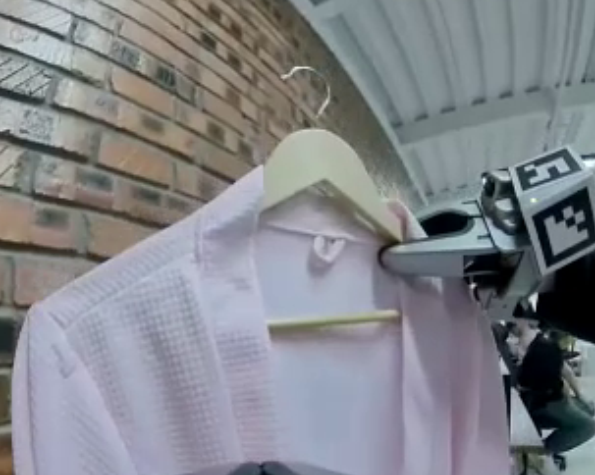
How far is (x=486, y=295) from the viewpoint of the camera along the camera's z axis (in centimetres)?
25.7

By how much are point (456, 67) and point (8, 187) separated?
2653 millimetres

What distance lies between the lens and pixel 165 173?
0.43 metres

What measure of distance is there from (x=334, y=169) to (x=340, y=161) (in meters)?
0.01

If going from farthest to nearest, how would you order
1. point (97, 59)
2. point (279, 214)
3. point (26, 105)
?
point (97, 59), point (26, 105), point (279, 214)

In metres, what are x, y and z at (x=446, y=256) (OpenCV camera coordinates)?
(0.127, 0.012, 0.244)

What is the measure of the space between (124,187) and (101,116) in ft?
0.35

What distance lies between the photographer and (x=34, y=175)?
269mm

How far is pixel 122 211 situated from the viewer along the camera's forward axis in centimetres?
35.5

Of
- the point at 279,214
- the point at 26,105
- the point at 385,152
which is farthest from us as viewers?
the point at 385,152

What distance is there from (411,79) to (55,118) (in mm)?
2478

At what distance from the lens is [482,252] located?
0.23 m

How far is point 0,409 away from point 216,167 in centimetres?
47.6

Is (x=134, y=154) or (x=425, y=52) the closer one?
(x=134, y=154)

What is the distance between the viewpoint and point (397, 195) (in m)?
1.93

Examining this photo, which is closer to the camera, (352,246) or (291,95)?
(352,246)

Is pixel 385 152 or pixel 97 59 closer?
pixel 97 59

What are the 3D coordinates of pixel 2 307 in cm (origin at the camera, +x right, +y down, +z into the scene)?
(-28.9, 5.2, 20.7)

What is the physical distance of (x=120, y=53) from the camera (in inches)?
16.04

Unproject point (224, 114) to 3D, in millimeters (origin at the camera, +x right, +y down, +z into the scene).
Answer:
(-141, -252, 591)

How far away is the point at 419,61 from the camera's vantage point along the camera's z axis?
2.05 meters

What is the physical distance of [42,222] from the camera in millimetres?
265

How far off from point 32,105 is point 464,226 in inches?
19.57
